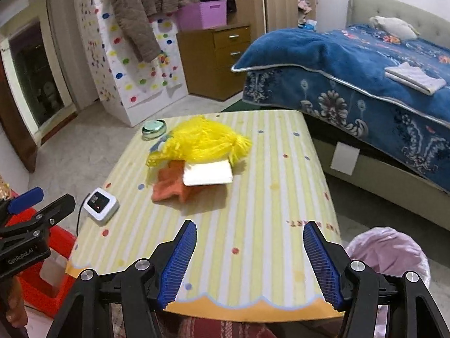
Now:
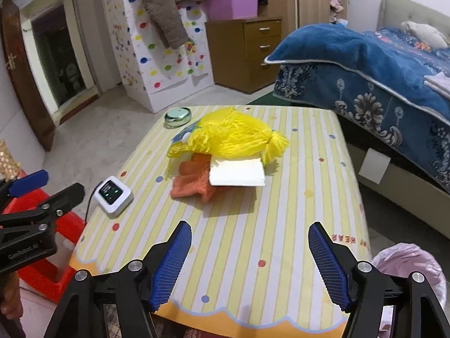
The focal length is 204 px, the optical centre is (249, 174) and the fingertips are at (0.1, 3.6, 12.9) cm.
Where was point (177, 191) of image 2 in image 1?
[157, 195]
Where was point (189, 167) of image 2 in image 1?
[167, 173]
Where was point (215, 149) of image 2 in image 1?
[187, 155]
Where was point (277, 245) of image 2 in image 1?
[248, 234]
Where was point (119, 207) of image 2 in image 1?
[107, 215]
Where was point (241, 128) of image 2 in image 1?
[210, 134]
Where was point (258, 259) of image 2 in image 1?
[231, 248]
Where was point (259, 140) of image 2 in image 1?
[225, 144]
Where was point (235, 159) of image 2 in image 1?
[205, 162]
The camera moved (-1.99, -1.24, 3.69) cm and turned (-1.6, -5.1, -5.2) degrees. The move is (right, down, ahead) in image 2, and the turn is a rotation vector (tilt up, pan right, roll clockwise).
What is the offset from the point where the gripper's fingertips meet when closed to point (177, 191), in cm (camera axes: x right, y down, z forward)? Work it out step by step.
In image 1: (157, 195)
Lens distortion: too large to triangulate
Depth ≈ 30.6 cm
Right of the camera ≈ -11.4 cm
Down from the camera ≈ 2.8 cm
Offset = (right, down, depth) − fingertips = (-11.4, 2.8, 30.6) − (0.1, 3.6, 12.9) = (-11.5, -0.8, 17.7) cm
Between the fingers? no
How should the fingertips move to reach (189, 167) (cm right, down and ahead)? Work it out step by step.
In image 1: (167, 173)
Lens distortion: small
Without the rotation = (167, 173) rotated by (1.6, 5.1, 5.2) degrees = (188, 161)
Parallax in y = 161 − 167 = -6 px, too small to triangulate
Depth ≈ 32.4 cm
Right of the camera ≈ -9.8 cm
Down from the camera ≈ -1.1 cm
Offset = (right, down, depth) − fingertips = (-9.8, -1.1, 32.4) − (0.1, 3.6, 12.9) = (-9.9, -4.7, 19.5) cm
Between the fingers? no
